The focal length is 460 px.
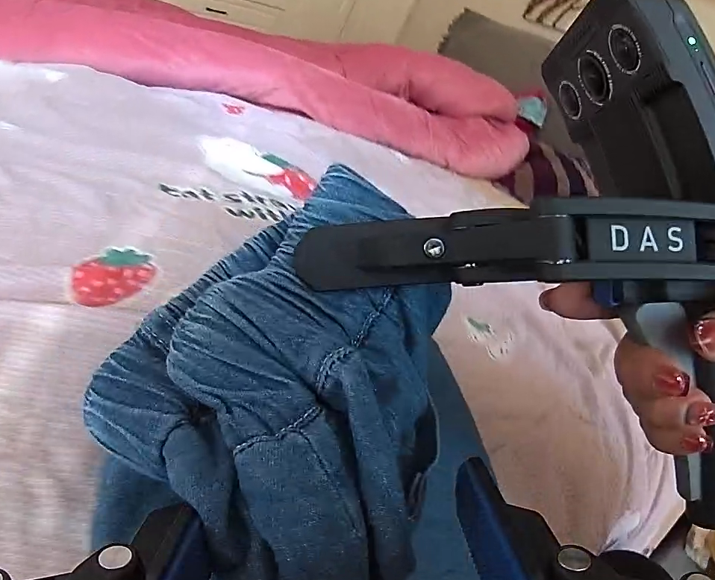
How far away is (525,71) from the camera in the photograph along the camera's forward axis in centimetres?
168.8

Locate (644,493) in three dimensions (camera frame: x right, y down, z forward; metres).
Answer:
(0.272, 0.179, 0.337)

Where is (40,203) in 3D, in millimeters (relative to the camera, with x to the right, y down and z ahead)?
(-250, -79, 301)

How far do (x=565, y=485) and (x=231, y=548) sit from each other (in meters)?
0.27

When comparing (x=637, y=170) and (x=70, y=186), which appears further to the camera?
(x=70, y=186)

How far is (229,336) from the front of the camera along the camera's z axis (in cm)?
10.7

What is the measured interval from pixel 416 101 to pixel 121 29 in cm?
77.2

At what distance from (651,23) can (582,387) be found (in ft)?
1.14

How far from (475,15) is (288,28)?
114.3 cm

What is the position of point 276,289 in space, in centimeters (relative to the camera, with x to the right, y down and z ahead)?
(-2.1, 0.0, 11.7)

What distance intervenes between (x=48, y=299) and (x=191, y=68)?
581 mm

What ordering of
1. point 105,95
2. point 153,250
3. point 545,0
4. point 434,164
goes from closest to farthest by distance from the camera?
point 153,250, point 105,95, point 434,164, point 545,0

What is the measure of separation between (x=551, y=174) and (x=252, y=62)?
0.83 meters

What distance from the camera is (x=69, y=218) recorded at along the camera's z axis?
0.988 feet

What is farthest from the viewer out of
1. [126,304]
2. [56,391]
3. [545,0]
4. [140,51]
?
[545,0]

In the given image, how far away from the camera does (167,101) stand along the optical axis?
58.4 cm

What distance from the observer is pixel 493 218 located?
0.10m

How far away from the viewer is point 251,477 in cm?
8.9

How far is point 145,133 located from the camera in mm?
474

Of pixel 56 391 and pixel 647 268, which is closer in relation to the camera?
pixel 647 268

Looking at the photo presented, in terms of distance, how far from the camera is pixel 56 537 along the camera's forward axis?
5.14 inches

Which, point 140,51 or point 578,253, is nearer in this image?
point 578,253

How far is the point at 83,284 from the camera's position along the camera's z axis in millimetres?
254
